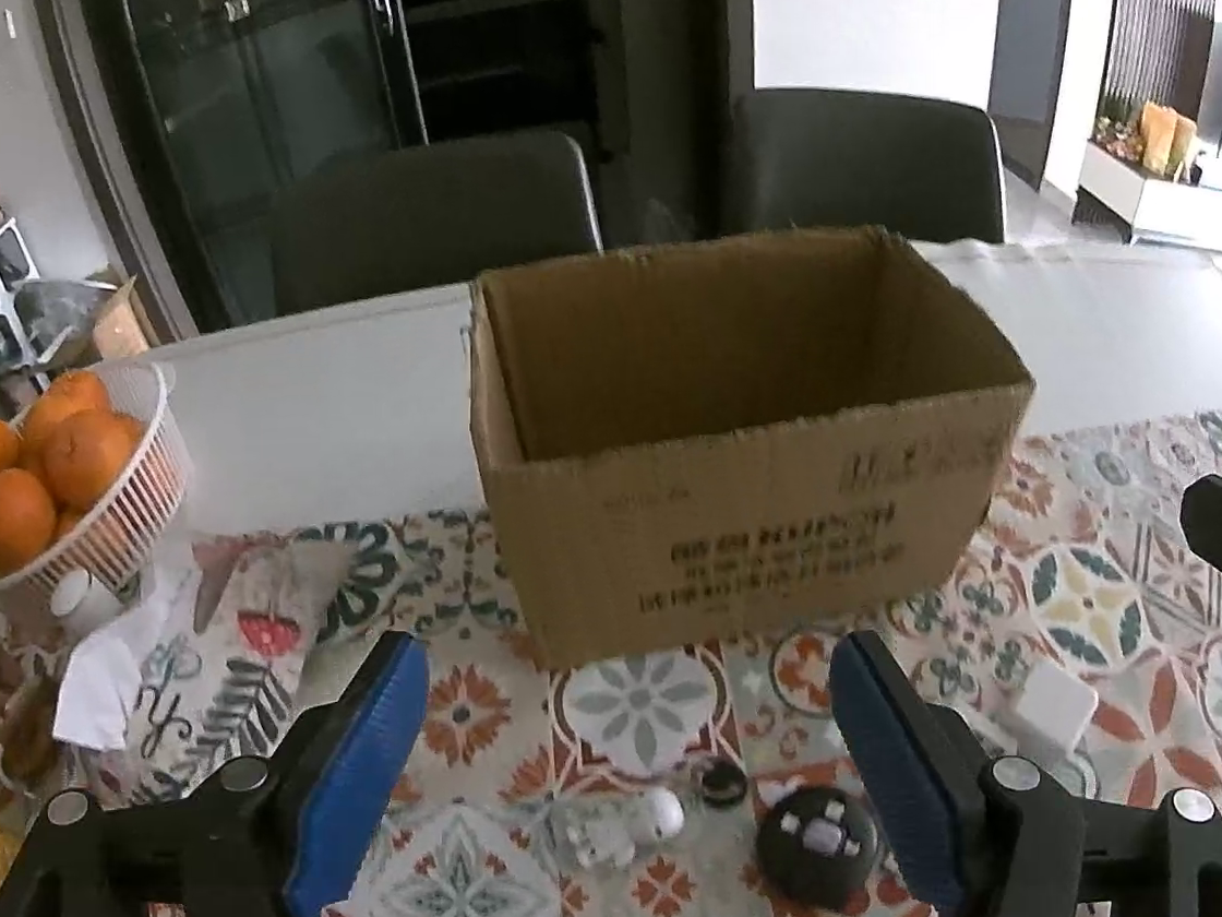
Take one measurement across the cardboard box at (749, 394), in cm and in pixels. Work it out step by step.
Real size ~ 20.1 cm
Edges: (721, 241), (791, 620)
Apparent size = sqrt((791 - 721)**2 + (620 - 241)**2) = 385 px
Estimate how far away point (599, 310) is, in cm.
35.3
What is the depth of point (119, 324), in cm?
130.9
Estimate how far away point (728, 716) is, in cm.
31.6
